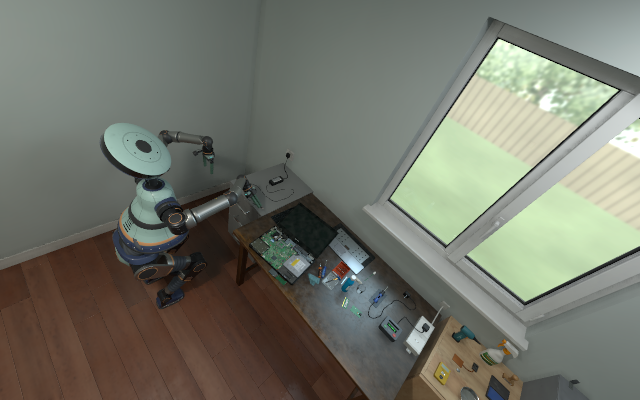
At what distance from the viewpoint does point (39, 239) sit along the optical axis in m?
1.839

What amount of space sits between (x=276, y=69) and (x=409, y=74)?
111.2cm

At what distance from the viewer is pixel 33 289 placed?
1.756 m

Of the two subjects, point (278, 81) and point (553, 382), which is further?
point (278, 81)

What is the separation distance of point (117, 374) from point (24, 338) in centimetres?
62.5

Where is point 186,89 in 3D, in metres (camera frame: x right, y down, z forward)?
(-0.996, -0.825, 1.868)

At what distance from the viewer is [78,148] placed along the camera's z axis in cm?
163.7

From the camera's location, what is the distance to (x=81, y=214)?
1.933 metres

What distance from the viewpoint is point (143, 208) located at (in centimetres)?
133.2

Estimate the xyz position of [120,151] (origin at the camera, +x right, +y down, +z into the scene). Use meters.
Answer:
(-0.848, -0.206, 1.064)

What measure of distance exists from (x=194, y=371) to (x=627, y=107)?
259.0 cm

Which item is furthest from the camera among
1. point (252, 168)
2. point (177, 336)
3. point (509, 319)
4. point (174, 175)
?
point (252, 168)

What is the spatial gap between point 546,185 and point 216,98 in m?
2.255

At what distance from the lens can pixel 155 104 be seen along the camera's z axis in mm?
1787

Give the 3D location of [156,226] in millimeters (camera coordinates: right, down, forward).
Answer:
(-888, 144, 1359)

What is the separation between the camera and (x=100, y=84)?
1.502 meters

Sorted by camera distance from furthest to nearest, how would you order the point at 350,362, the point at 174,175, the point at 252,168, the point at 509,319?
the point at 252,168, the point at 174,175, the point at 509,319, the point at 350,362

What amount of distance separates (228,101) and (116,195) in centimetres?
119.4

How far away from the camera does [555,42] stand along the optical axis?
0.927 metres

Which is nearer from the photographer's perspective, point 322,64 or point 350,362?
point 350,362

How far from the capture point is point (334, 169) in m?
1.935

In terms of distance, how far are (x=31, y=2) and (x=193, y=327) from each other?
2023mm
